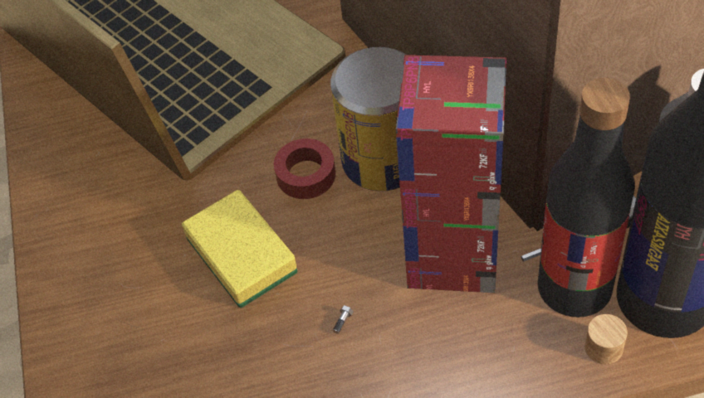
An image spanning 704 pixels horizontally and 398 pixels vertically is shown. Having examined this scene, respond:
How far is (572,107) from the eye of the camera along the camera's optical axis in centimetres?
81.3

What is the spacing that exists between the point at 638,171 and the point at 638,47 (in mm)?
171

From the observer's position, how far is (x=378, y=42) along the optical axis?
3.387 ft

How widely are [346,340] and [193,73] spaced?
32.1 centimetres

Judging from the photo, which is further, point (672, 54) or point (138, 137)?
point (138, 137)

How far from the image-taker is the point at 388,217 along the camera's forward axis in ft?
3.097

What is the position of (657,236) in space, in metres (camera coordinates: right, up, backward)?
(0.211, -0.026, -0.764)

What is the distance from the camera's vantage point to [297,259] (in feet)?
3.038

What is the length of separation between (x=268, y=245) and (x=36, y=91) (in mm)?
317

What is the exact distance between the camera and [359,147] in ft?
2.994

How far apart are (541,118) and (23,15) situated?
474mm

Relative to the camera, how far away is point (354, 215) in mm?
948

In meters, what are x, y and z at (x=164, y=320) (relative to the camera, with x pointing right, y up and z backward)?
(-0.153, -0.099, -0.901)

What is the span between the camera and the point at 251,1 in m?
1.097

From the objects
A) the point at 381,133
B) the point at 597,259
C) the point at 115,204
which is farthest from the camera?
the point at 115,204

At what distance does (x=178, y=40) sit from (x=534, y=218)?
1.295 feet

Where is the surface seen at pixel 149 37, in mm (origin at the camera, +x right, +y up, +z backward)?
(-198, 158, -1078)

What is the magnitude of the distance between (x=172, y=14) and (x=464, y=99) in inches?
17.52

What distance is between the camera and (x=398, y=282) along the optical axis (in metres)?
0.905

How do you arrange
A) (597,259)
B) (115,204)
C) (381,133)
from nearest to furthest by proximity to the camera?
(597,259)
(381,133)
(115,204)

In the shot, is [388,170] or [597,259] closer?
[597,259]

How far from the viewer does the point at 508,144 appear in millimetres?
882
